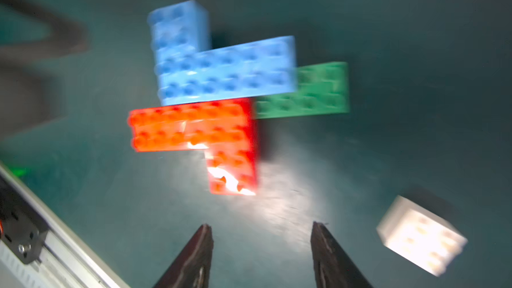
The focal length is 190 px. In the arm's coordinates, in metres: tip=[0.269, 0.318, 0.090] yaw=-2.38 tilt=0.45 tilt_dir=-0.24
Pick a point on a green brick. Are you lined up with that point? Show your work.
Green brick: at (320, 96)
Spot straight below the gripper: (282, 181)
Offset right in the image ≈ 0.027 m
Offset up in the image ≈ 0.068 m
Image right, in the arm's axes = (cos(yaw), sin(yaw)) = (cos(-2.38), sin(-2.38)) = (-0.724, -0.690)
Image up, in the arm's axes = (-sin(yaw), cos(yaw)) = (0.690, -0.724)
Move = offset right × image right + offset up × image up = 0.027 × (-0.724, -0.690) + 0.068 × (0.690, -0.724) = (0.027, -0.068) m
Goal = tip + move = (0.269, 0.318) + (0.027, -0.068) = (0.296, 0.250) m
Distance to move = √(0.027² + (-0.068)²) = 0.073 m
Lined up (within 0.02 m)? 0.073 ≥ 0.02, so no
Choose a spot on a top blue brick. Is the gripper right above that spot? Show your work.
Top blue brick: at (180, 33)
Spot straight below the gripper: (282, 181)
Offset right in the image ≈ -0.069 m
Offset up in the image ≈ 0.109 m
Image right, in the arm's axes = (cos(yaw), sin(yaw)) = (cos(-2.38), sin(-2.38)) = (-0.724, -0.690)
Image up, in the arm's axes = (-sin(yaw), cos(yaw)) = (0.690, -0.724)
Move = offset right × image right + offset up × image up = -0.069 × (-0.724, -0.690) + 0.109 × (0.690, -0.724) = (0.125, -0.031) m
Goal = tip + move = (0.269, 0.318) + (0.125, -0.031) = (0.394, 0.287) m
Distance to move = √(0.125² + (-0.031)²) = 0.129 m
Lined up (within 0.02 m)? 0.129 ≥ 0.02, so no
